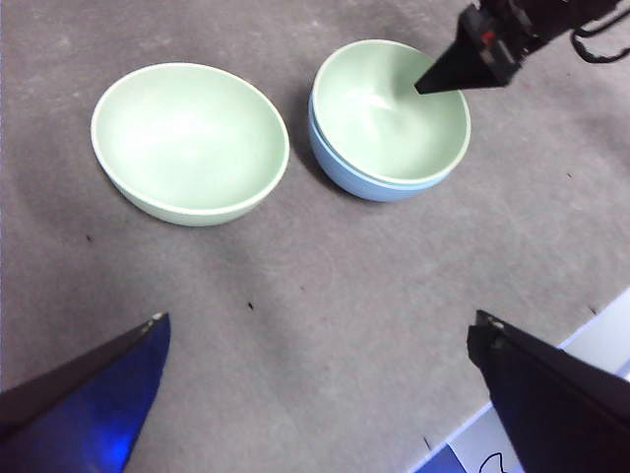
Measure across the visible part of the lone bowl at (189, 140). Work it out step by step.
Physical size ≈ 13.8 cm
Edges: (124, 76), (255, 206)
Size in pixels = √((255 - 124)² + (206 - 76)²) = 185 px
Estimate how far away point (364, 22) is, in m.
0.543
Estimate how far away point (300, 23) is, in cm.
50.7
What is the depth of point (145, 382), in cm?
11.2
